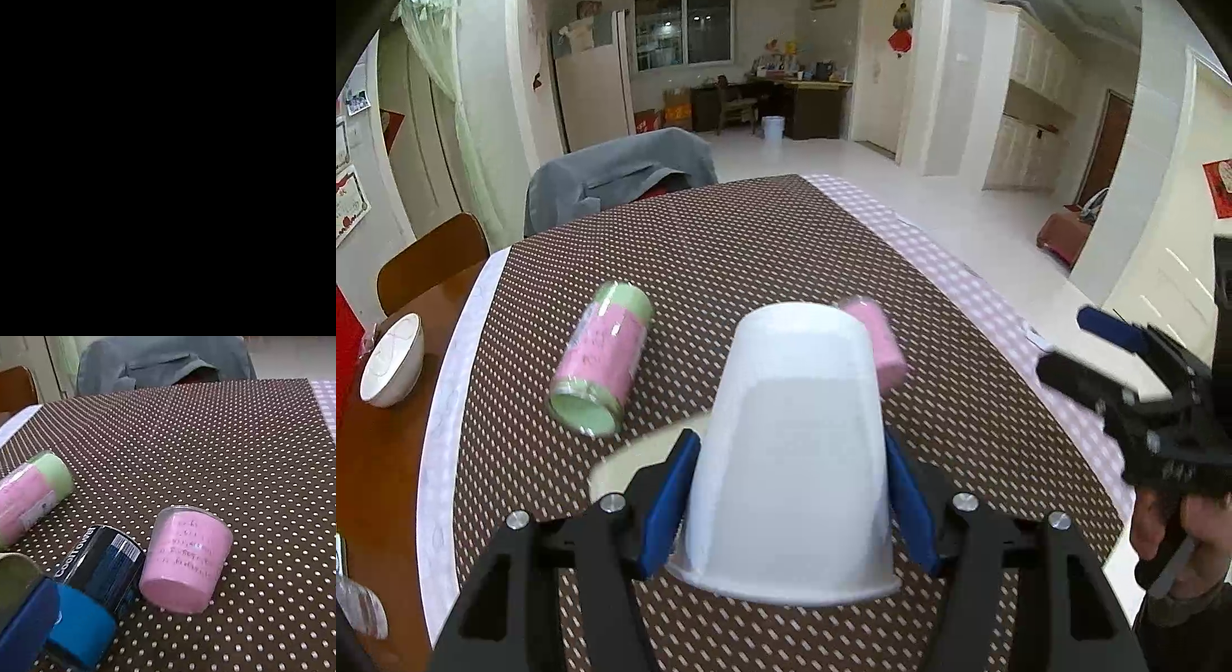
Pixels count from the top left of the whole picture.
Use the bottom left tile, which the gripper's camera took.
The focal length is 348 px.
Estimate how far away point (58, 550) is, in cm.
34.3
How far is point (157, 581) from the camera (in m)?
0.240
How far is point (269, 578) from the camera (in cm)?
28.3
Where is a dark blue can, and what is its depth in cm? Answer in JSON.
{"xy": [91, 591], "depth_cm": 22.6}
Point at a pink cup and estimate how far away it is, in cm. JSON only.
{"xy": [186, 560], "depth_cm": 24.4}
